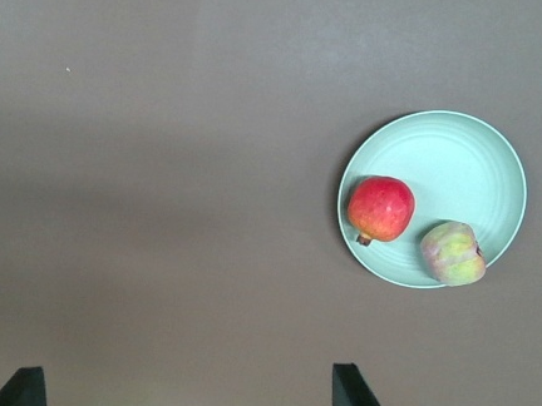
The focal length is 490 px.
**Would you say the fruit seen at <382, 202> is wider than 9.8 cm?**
no

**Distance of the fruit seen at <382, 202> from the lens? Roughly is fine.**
Relative to the camera, the fruit seen at <382, 202> sits at a depth of 55 cm.

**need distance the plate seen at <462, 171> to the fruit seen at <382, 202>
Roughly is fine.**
Between the plate seen at <462, 171> and the fruit seen at <382, 202>, the distance is 13 cm.

